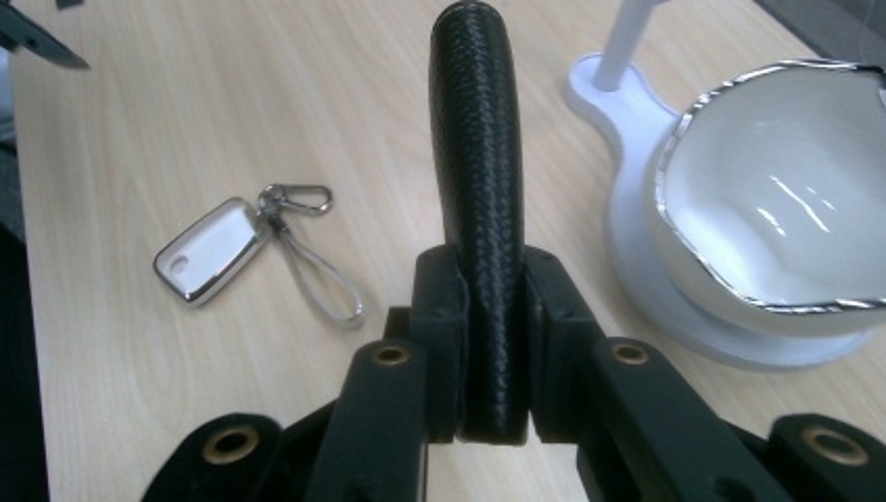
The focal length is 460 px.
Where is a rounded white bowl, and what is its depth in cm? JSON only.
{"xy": [763, 197], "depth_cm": 25.1}
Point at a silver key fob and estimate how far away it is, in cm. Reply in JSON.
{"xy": [210, 252], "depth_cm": 27.2}
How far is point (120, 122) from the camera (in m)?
0.33
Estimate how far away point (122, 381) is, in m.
0.25
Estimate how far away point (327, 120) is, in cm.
33.2
